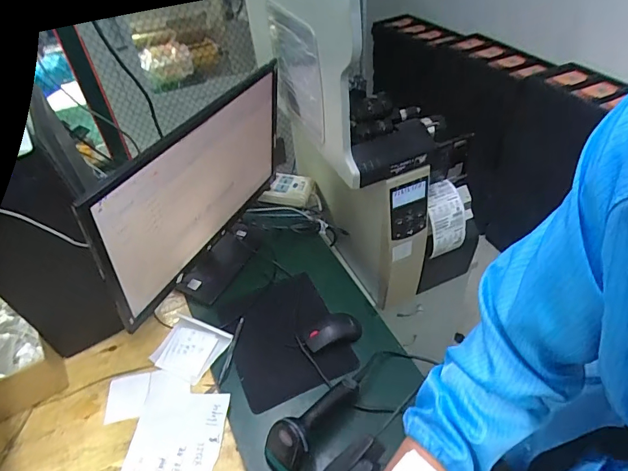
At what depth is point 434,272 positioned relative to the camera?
1001 mm

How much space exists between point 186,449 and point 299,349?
24.8cm

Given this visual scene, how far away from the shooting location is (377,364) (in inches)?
30.08

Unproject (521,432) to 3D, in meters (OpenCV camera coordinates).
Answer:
(0.202, 0.192, 0.420)

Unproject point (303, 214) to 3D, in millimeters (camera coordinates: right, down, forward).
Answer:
(-26, -53, 1080)

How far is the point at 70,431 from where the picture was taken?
70.9cm

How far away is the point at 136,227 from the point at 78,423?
349 millimetres

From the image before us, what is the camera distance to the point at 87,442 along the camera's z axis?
2.277ft

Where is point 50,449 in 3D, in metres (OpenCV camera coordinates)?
(-0.421, 0.343, 0.689)

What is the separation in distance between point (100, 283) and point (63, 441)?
0.846 ft

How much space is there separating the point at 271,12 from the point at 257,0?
7.6 cm

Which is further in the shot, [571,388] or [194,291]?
[194,291]

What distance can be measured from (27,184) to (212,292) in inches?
16.28

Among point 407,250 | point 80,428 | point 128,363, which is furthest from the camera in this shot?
point 407,250

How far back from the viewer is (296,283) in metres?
0.93

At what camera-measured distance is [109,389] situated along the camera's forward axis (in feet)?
2.49

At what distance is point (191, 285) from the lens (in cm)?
91.4

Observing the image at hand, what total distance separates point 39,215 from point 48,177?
57 millimetres

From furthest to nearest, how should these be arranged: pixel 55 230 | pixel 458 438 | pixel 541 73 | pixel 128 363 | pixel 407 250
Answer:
pixel 541 73
pixel 407 250
pixel 128 363
pixel 55 230
pixel 458 438

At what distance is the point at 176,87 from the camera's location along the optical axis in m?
1.29

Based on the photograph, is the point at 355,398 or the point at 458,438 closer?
the point at 458,438

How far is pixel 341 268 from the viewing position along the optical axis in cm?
94.9

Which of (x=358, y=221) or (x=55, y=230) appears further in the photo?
(x=358, y=221)
